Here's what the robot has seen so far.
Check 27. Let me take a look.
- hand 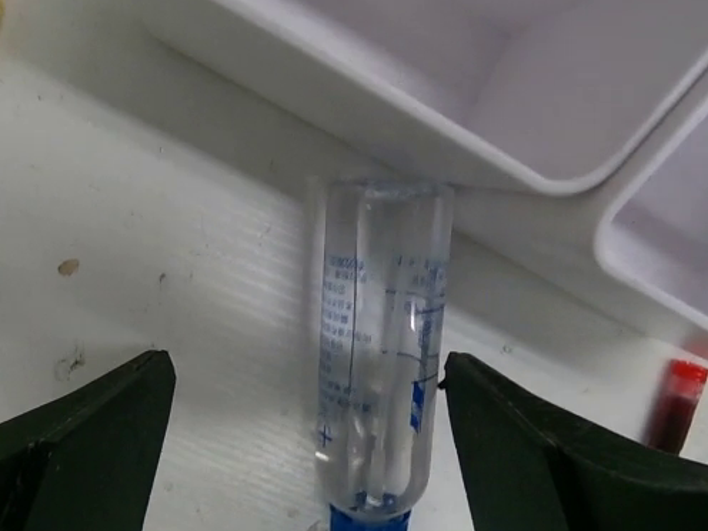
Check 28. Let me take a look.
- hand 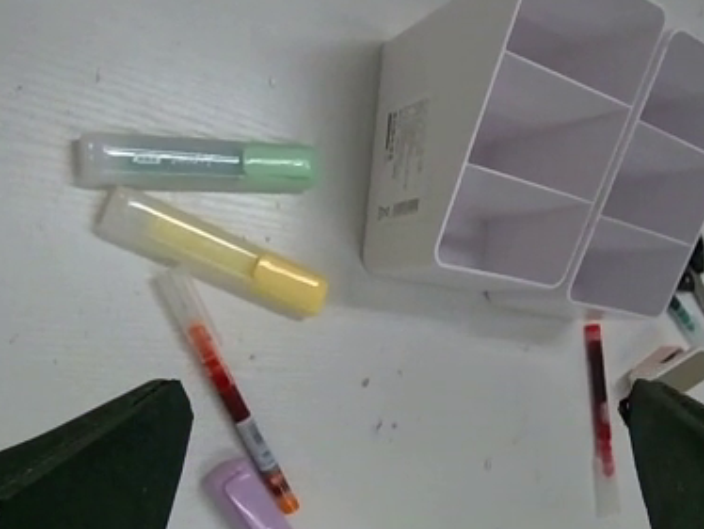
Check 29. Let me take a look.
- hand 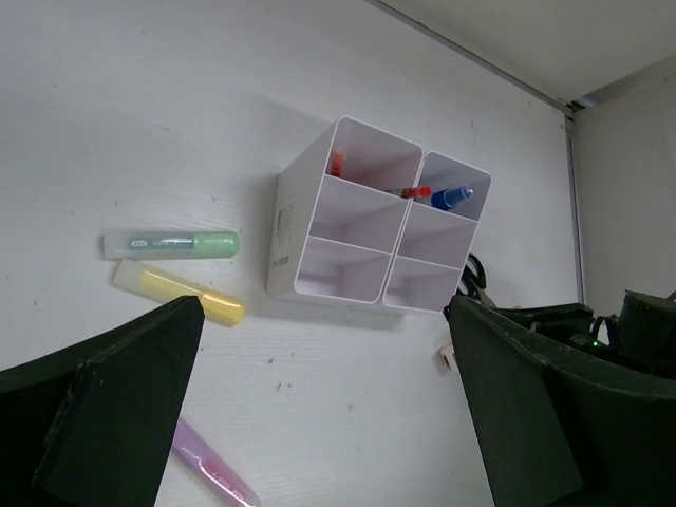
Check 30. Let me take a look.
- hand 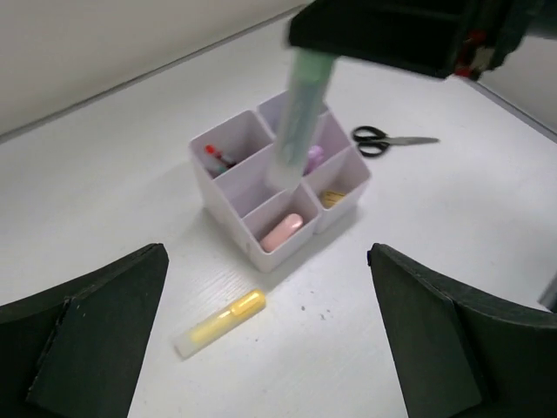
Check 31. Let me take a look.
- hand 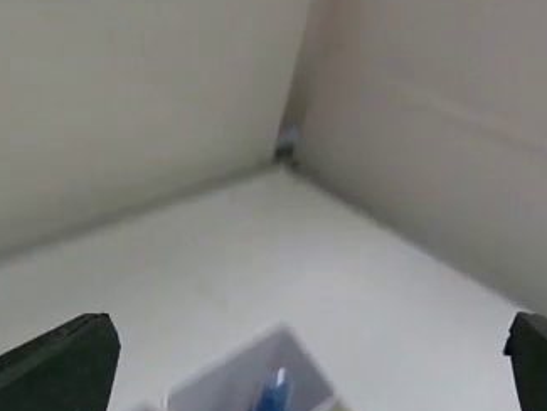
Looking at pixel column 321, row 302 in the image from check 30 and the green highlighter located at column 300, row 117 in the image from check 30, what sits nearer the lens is the green highlighter located at column 300, row 117 in the image from check 30.
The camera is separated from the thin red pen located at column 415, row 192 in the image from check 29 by 14.9 inches.
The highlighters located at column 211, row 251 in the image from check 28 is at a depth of 14.6 inches.
